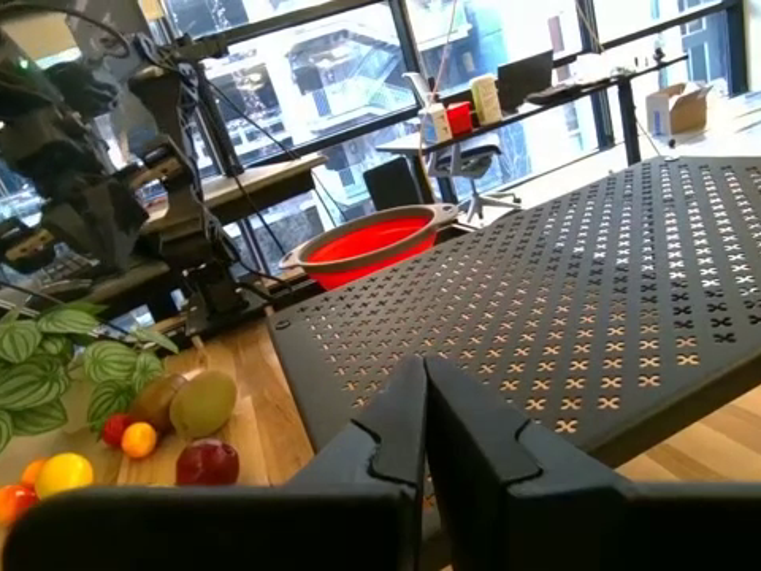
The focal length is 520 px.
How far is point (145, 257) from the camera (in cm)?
118.4
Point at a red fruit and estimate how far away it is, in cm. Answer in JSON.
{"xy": [206, 460], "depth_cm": 40.0}
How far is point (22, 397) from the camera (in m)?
0.531
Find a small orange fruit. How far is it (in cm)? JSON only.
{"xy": [140, 433], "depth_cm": 50.3}
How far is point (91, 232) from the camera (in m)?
0.447
